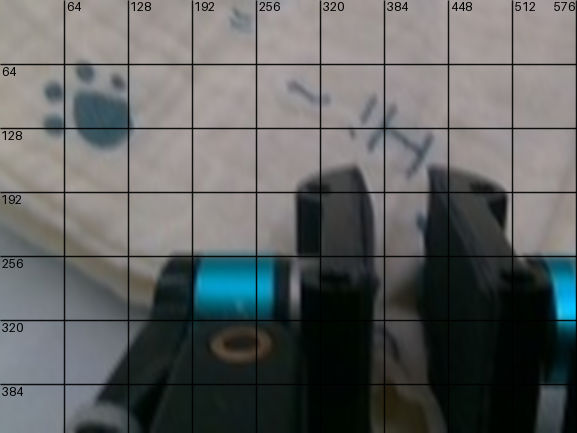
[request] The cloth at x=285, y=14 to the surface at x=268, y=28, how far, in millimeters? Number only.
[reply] 5
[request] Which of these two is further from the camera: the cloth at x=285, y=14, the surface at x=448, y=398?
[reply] cloth at x=285, y=14
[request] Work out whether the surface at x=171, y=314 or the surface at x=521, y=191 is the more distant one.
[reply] surface at x=521, y=191
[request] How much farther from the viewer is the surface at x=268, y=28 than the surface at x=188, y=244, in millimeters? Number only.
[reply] 28
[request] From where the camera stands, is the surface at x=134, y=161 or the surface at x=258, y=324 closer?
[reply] surface at x=258, y=324
